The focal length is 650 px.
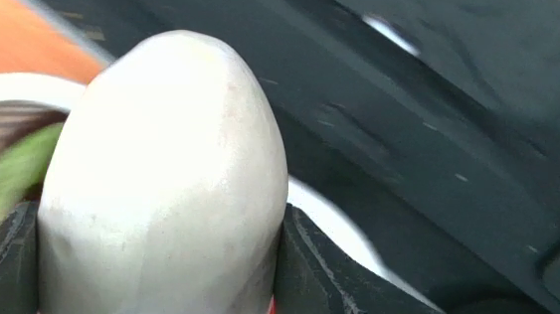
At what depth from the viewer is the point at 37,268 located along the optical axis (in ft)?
0.41

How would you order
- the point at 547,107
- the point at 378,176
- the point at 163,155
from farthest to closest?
the point at 378,176, the point at 547,107, the point at 163,155

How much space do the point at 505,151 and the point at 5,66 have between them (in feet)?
0.89

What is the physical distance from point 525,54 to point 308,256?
9.08 inches

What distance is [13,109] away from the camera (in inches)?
11.29

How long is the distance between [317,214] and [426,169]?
0.316 feet

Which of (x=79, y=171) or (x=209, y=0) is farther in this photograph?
(x=209, y=0)

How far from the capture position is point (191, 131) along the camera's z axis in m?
0.12

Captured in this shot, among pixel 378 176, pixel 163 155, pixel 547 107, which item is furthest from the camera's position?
pixel 378 176

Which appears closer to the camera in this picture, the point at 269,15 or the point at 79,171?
the point at 79,171

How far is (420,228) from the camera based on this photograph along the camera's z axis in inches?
13.66

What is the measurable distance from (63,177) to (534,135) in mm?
254

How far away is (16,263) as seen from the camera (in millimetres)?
105

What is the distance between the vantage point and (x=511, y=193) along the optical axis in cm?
33.0

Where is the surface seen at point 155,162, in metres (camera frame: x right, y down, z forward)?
(-0.023, 0.001, 0.119)

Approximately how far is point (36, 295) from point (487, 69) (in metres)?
0.25

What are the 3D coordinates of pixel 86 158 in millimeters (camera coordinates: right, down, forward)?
(-38, 0, 121)

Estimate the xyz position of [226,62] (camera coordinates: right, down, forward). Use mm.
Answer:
(-12, -20, 135)

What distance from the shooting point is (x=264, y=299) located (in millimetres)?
143

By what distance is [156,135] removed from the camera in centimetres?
12.1

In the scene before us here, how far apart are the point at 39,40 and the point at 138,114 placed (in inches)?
10.24

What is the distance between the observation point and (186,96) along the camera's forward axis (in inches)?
4.93

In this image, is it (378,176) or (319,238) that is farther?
(378,176)
